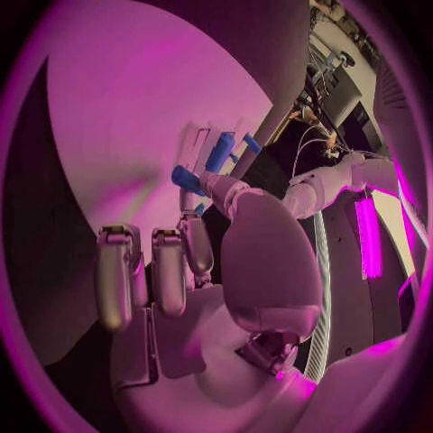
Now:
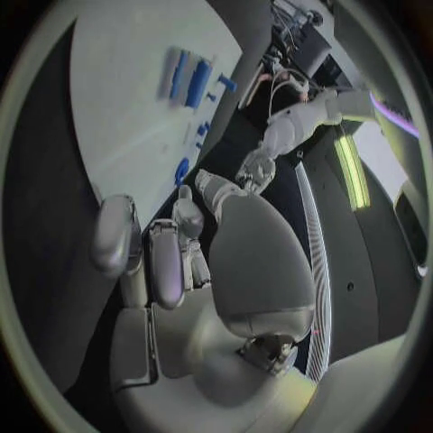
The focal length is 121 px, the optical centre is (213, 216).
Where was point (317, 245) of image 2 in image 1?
[323, 300]
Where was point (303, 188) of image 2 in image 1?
[319, 236]
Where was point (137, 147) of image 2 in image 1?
[149, 212]
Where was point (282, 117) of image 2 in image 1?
[305, 182]
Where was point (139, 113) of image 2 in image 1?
[151, 188]
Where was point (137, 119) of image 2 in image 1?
[149, 193]
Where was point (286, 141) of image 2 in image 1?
[306, 207]
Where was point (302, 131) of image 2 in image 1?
[324, 198]
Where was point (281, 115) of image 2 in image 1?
[305, 178]
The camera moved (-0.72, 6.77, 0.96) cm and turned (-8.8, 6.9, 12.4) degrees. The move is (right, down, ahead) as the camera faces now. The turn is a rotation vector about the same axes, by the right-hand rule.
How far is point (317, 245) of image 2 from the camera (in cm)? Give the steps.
Same point in image 1: (323, 300)
Lens distortion: too large to triangulate
Depth by eye ≈ 161.5 cm
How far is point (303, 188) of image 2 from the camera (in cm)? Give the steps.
Same point in image 1: (319, 236)
Lens distortion: too large to triangulate
Depth by eye ≈ 245.6 cm
